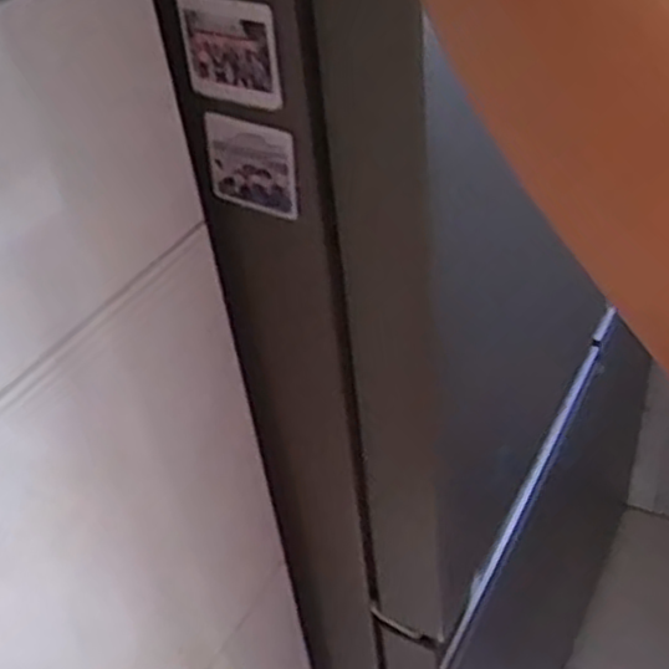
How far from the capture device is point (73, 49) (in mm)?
360

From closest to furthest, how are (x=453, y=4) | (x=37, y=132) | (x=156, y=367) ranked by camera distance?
1. (x=453, y=4)
2. (x=37, y=132)
3. (x=156, y=367)

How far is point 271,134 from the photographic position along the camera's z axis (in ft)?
1.360

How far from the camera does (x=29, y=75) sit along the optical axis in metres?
0.344

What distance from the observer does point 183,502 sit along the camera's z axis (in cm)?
52.0

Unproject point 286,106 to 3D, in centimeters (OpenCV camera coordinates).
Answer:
(-2.2, -10.7, 40.0)

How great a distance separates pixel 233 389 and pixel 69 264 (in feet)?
0.544

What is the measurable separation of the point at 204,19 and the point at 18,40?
0.089 m

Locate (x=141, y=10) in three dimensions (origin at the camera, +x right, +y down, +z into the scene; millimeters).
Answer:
(-86, -145, 386)

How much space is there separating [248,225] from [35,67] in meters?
0.145

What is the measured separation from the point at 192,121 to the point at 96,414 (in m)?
0.151

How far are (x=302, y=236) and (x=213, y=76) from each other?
93mm

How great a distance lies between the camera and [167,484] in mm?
499

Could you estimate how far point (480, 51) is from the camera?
8.31 inches

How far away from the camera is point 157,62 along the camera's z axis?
404 mm

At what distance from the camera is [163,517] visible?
0.506 metres

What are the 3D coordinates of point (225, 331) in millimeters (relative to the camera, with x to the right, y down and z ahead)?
(-63, -2, 507)

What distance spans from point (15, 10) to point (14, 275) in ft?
0.347

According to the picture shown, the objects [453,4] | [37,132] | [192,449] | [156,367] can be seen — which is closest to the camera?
[453,4]

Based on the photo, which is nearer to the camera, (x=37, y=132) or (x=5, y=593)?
(x=37, y=132)

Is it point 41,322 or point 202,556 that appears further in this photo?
point 202,556

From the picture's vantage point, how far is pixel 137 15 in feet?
1.265

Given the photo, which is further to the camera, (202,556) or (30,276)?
(202,556)
